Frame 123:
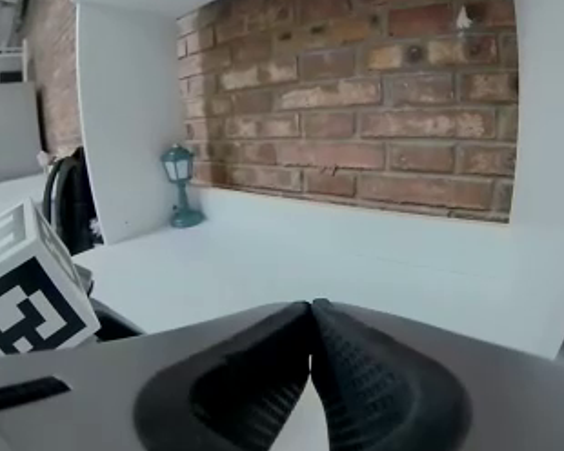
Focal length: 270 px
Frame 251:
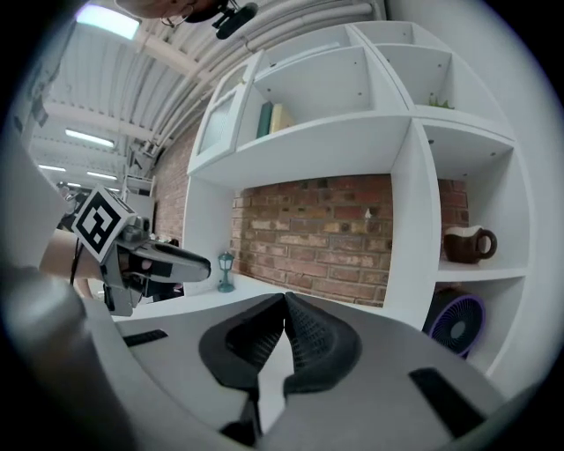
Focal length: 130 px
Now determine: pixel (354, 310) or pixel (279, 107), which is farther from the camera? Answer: That's pixel (279, 107).
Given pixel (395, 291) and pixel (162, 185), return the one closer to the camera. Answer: It looks like pixel (395, 291) is nearer.
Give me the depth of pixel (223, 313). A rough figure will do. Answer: I'd estimate 7 cm.
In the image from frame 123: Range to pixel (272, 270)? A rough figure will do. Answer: Pixel (272, 270) sits about 48 cm away.
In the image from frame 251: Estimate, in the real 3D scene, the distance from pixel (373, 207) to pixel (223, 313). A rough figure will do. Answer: Roughly 55 cm.
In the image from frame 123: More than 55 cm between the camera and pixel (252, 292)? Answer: No
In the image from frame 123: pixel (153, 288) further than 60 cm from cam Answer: No
